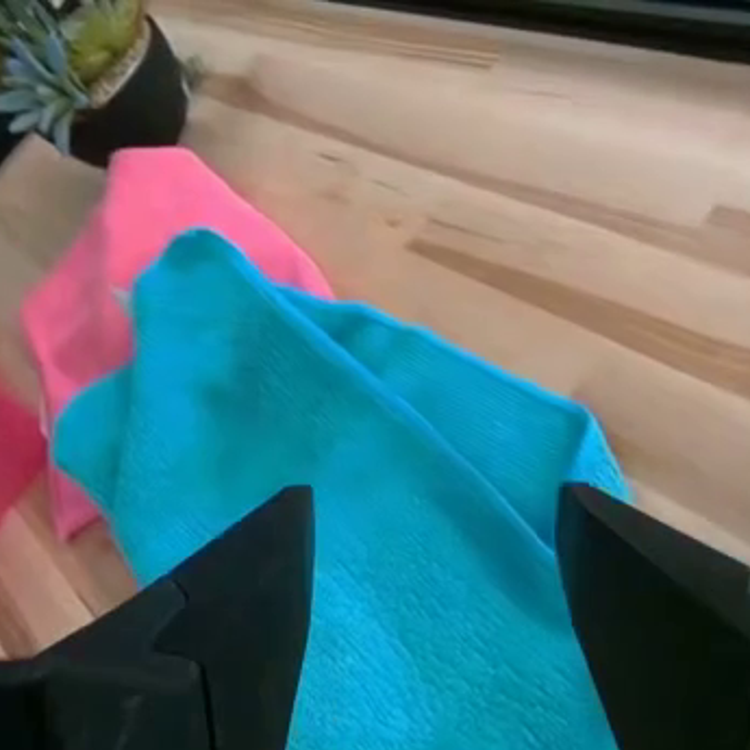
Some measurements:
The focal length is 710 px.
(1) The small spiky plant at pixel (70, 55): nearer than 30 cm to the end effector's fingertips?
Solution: no
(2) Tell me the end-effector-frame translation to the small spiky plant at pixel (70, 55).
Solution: 19.1 cm left / 9.8 cm up / 35.9 cm forward
